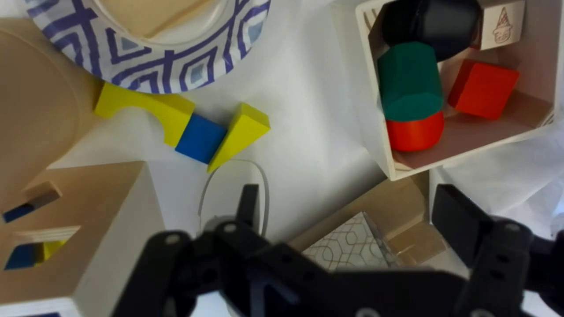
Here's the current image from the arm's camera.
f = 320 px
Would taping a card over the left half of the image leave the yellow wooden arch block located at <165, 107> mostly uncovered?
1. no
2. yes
1. no
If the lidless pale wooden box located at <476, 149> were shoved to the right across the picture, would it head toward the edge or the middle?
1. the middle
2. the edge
2. the edge
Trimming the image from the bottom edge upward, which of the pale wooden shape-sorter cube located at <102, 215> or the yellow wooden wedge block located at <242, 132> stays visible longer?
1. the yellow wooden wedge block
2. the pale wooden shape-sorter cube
1. the yellow wooden wedge block
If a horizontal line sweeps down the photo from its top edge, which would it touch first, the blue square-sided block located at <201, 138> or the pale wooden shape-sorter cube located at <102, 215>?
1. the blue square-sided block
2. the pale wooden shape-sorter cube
1. the blue square-sided block
